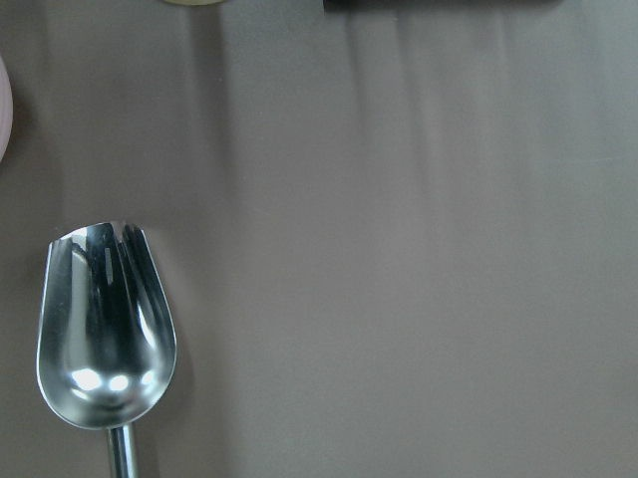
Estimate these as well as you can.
From where the picture was taken, the point at (x=180, y=211) is about 36.2 cm away.
The real-world distance between the point at (x=208, y=145) and the point at (x=180, y=211) is approximately 5.6 cm.
The distance separating the point at (x=403, y=147) and the point at (x=520, y=138) is roughly 9.7 cm.
